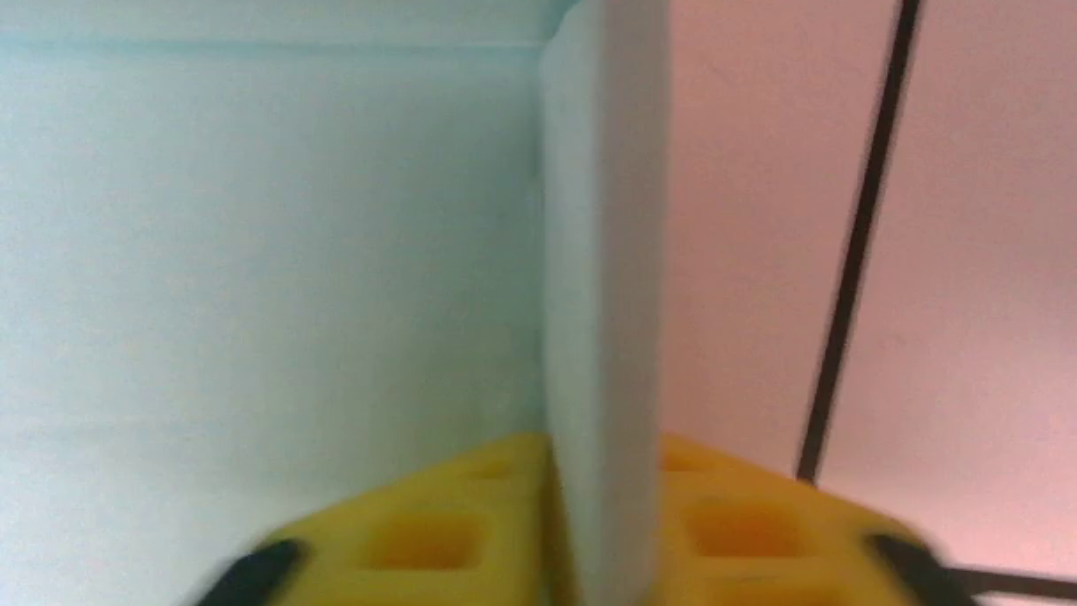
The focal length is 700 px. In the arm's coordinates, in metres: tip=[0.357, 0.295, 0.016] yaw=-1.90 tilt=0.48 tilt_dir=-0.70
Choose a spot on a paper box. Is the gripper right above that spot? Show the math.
Paper box: at (266, 220)
Where the gripper would land: (581, 467)
Offset right in the picture ≈ -0.040 m
Offset up in the picture ≈ 0.034 m
Picture right, in the arm's axes = (cos(yaw), sin(yaw)) = (cos(-1.90), sin(-1.90)) = (-0.323, -0.946)
Picture up, in the arm's axes = (-sin(yaw), cos(yaw)) = (0.946, -0.323)
Move = offset right × picture right + offset up × picture up = -0.040 × (-0.323, -0.946) + 0.034 × (0.946, -0.323) = (0.045, 0.027) m
Goal = tip + move = (0.357, 0.295) + (0.045, 0.027) = (0.402, 0.322) m
Distance to move = √(0.045² + 0.027²) = 0.052 m
Lined up (within 0.02 m)? 0.052 ≥ 0.02, so no
